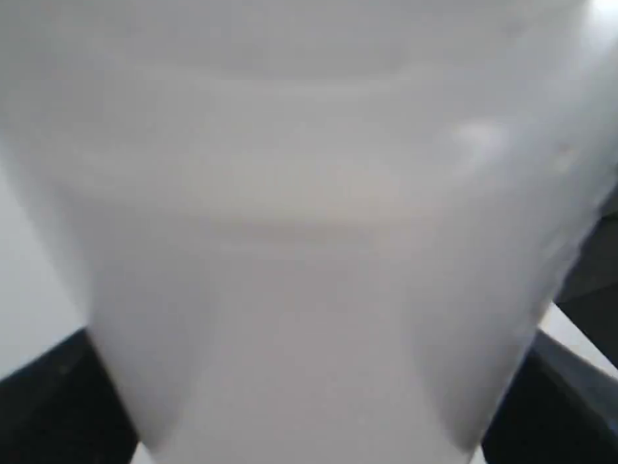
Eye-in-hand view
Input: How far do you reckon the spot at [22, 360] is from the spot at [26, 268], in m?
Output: around 0.072 m
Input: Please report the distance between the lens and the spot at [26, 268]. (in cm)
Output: around 40.1 cm
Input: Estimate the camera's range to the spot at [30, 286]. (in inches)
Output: around 15.4 in
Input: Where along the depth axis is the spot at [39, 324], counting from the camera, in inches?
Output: around 14.7 in
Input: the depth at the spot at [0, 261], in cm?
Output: around 40.1 cm
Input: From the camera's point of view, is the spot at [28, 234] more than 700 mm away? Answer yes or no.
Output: no
